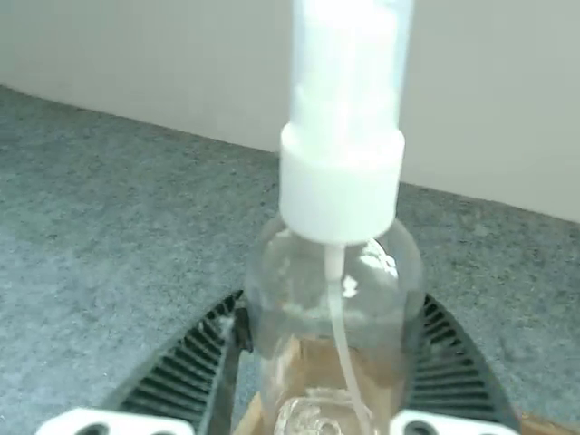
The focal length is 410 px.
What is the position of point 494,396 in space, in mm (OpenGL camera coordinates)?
(38, -35, -80)

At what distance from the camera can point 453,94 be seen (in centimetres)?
26.3

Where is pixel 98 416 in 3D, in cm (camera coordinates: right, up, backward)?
(-3.5, -3.5, -7.2)

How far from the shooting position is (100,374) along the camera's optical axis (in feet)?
0.667

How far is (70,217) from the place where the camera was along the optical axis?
0.297 metres

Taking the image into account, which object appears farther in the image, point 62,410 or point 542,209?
point 542,209

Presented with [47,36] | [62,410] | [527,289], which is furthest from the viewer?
[47,36]

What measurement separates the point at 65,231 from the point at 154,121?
16.0cm

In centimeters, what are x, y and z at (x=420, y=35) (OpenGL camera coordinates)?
(7.4, 11.1, -25.0)

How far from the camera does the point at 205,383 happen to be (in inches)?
3.54

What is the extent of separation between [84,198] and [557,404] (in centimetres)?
32.6

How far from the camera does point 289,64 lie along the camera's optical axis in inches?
11.93

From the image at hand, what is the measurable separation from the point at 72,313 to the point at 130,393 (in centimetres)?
18.1

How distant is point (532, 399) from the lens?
18.7cm

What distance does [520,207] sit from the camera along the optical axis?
0.289 metres

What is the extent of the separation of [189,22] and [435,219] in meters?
0.238

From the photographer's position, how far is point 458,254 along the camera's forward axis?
257mm

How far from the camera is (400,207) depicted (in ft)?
0.965

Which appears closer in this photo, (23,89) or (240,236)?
(240,236)

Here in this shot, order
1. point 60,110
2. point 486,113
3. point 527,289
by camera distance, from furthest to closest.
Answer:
point 60,110 > point 486,113 > point 527,289

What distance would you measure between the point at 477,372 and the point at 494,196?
0.236 metres

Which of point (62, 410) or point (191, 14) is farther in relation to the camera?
point (191, 14)

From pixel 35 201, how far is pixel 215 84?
0.549 feet
